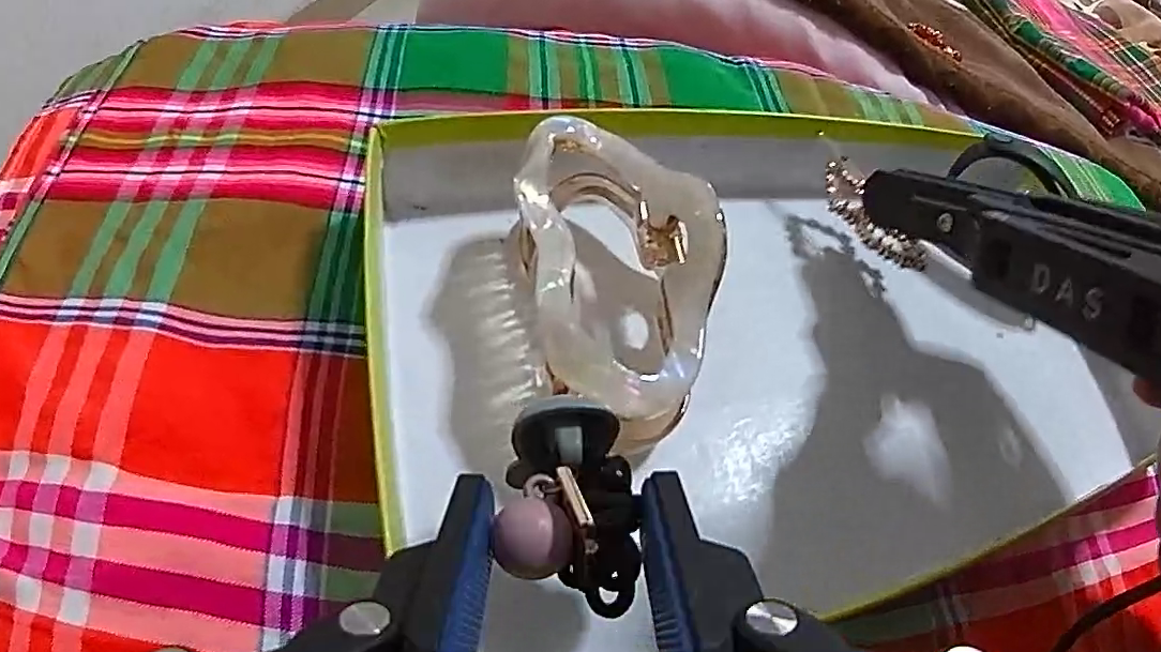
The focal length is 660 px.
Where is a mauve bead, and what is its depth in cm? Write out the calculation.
Location: (525, 540)
Opposite edges: (506, 502), (556, 571)
Apparent size = sqrt((556 - 506)**2 + (571 - 502)**2) = 85 px
True size ~ 1.5 cm
Depth = focal length * true size / apparent size = 660 * 1.5 / 85 = 11.6 cm
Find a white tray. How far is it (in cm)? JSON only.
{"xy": [787, 443], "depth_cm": 16.9}
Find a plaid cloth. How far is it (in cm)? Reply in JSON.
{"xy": [145, 358], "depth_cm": 15.3}
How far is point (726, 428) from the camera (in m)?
0.170
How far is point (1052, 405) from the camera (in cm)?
19.2
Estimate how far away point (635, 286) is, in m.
0.195
